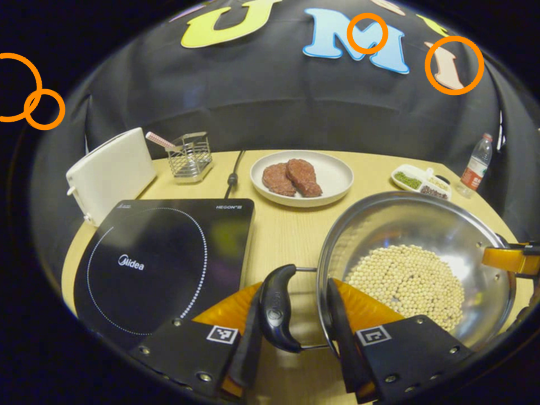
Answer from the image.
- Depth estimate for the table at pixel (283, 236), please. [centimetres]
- 25.4 centimetres
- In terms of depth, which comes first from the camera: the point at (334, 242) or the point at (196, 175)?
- the point at (334, 242)
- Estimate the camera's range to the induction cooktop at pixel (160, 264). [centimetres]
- 15.8 centimetres
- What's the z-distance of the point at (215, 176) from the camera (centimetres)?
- 43.0 centimetres
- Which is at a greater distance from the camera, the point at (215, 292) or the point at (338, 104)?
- the point at (338, 104)
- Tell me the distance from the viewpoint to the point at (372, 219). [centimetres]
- 19.1 centimetres
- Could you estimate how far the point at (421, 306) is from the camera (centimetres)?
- 11.9 centimetres
